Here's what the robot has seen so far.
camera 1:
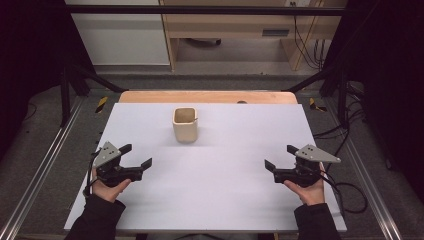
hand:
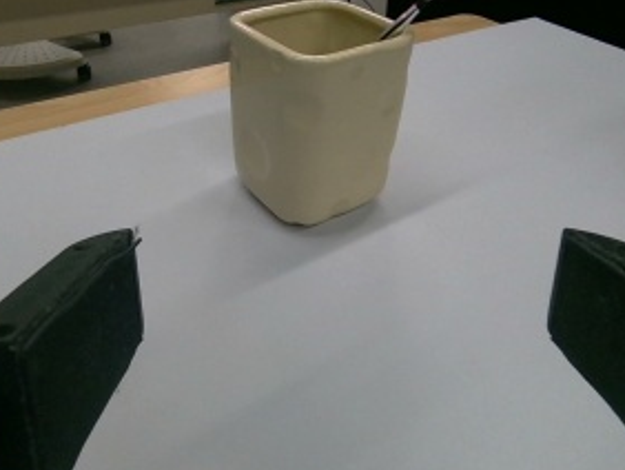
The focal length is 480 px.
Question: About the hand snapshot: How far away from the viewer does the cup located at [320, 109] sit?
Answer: 0.235 metres

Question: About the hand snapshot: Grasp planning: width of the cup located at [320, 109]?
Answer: 0.094 metres

